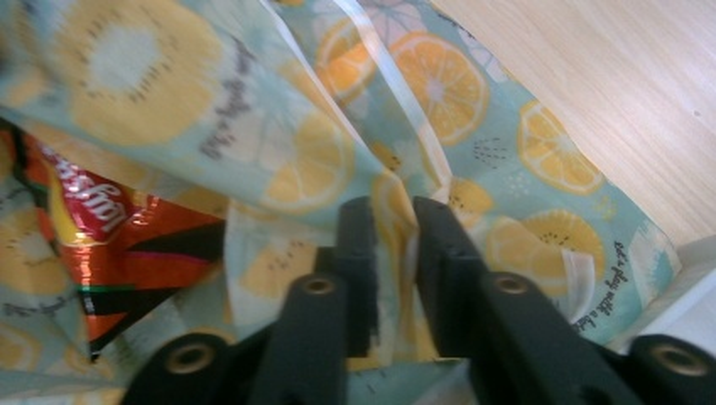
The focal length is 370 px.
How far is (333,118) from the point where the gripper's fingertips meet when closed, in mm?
39

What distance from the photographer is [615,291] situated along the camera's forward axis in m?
0.14

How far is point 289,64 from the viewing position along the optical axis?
0.12 meters

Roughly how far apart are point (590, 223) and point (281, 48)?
149mm

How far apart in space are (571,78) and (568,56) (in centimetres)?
1.9

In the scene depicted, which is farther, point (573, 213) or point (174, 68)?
point (573, 213)

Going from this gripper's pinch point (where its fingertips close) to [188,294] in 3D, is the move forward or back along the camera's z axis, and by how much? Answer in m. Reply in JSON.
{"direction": "forward", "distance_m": 0.052}

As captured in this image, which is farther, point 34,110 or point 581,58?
point 581,58

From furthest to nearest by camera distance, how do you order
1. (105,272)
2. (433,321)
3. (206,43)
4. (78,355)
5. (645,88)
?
(645,88), (78,355), (105,272), (206,43), (433,321)

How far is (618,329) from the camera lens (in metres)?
0.14

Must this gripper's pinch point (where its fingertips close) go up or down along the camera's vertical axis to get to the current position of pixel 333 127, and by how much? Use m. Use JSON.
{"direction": "up", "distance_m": 0.031}

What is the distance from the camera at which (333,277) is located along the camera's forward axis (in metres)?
0.07

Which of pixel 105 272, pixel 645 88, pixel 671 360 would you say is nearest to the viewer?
pixel 671 360

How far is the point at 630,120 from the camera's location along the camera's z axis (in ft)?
0.74

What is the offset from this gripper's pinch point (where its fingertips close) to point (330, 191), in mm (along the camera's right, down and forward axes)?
(-18, -10, 6)

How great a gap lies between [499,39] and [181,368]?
26.0cm

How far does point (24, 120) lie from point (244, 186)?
63mm

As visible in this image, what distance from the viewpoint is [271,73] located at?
117 millimetres

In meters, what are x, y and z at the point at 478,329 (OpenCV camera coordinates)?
(0.023, 0.024, 0.068)

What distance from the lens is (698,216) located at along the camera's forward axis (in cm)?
20.3

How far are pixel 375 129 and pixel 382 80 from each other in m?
0.02

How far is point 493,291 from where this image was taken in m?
0.07

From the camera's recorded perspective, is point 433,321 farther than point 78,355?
No

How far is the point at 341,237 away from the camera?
0.278 ft

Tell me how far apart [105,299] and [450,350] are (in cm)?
10.7

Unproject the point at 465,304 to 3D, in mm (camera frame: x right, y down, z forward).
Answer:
(22, 21, 75)

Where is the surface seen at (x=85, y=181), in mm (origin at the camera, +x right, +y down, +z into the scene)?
(-79, -6, 106)
